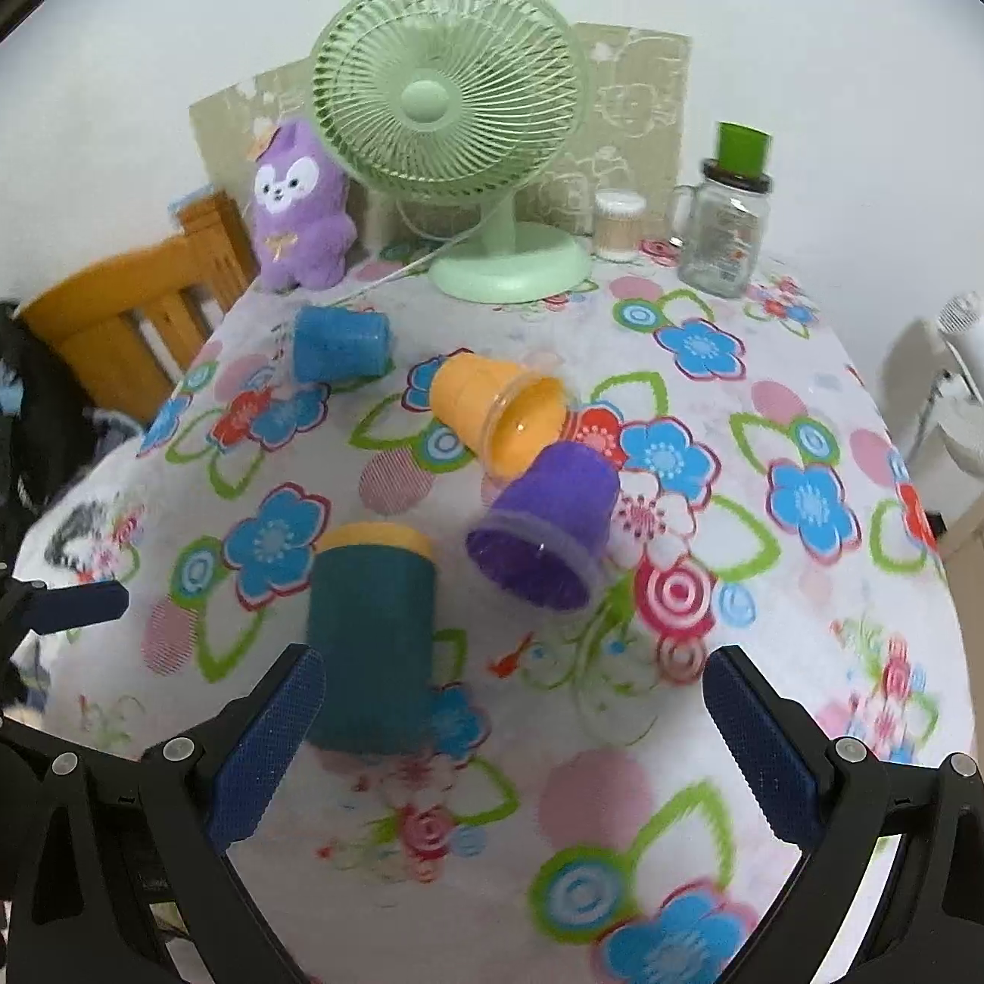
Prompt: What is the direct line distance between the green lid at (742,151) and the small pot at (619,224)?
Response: about 16.6 centimeters

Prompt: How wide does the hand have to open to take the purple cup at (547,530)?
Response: about 5.8 centimeters

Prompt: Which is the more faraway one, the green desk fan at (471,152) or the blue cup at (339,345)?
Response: the blue cup

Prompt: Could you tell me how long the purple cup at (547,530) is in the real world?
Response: about 9.2 centimeters

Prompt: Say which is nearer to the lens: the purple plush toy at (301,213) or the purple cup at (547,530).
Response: the purple cup

